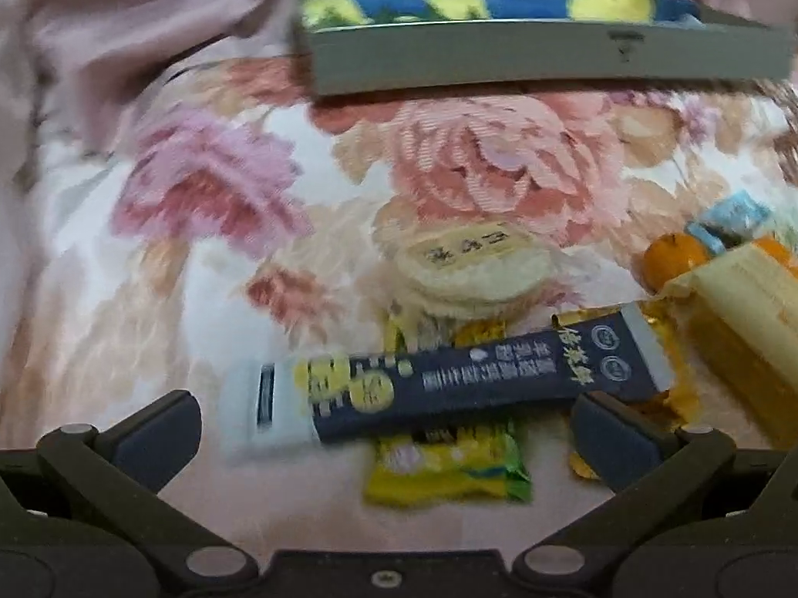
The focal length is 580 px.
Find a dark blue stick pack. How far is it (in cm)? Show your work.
Location: (450, 381)
Edges: (438, 348), (451, 426)
Apparent size = √((451 - 438)² + (426 - 348)²) = 79 px
True size ≈ 3.0 cm
Distance from the camera = focal length × true size / apparent size = 580 × 3.0 / 79 = 22.0 cm
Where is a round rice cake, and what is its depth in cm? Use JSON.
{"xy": [469, 266], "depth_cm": 25.1}
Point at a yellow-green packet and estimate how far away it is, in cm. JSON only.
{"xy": [442, 466], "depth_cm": 19.2}
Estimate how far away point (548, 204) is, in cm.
32.1
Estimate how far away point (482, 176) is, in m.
0.316
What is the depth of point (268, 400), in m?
0.211
